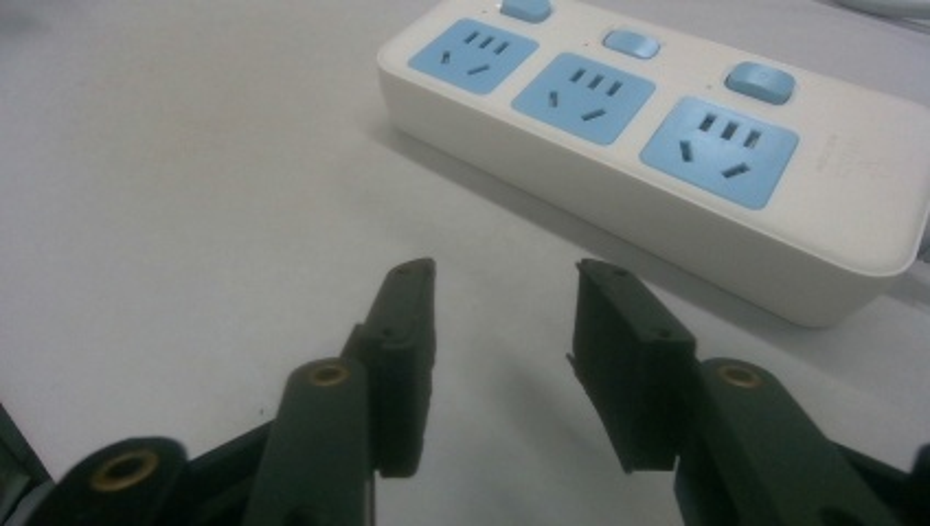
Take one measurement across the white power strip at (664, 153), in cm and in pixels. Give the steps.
Real size ~ 15.8 cm
Endpoints: (381, 66), (919, 233)
Size in the image = sqrt((919 - 381)**2 + (233 - 66)**2) = 563 px
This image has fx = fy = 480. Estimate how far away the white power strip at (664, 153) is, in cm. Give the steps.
Distance = focal length * real size / size in the image = 480 * 15.8 / 563 = 13.5 cm
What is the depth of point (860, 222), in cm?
11.6
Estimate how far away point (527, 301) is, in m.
0.144
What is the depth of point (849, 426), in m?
0.120
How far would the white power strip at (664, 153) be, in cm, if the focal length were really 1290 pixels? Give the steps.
Distance = focal length * real size / size in the image = 1290 * 15.8 / 563 = 36.2 cm
